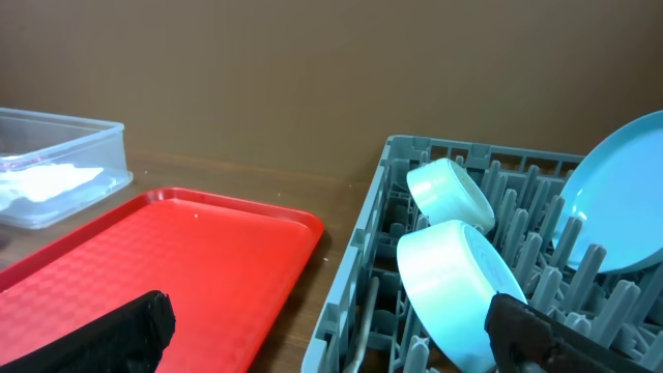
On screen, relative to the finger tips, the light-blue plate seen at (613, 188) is higher.
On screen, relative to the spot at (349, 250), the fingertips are lower.
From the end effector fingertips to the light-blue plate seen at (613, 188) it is 44.5 centimetres.
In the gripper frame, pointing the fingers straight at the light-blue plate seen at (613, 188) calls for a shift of 33.1 centimetres to the right and 9.3 centimetres down.
